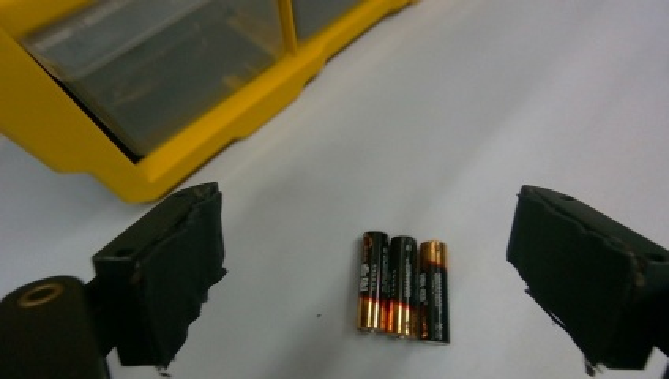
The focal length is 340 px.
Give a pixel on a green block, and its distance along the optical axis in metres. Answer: green block not found
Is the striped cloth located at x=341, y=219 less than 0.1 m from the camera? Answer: not in this picture
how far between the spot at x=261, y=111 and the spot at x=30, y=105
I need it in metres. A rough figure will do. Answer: approx. 0.12 m
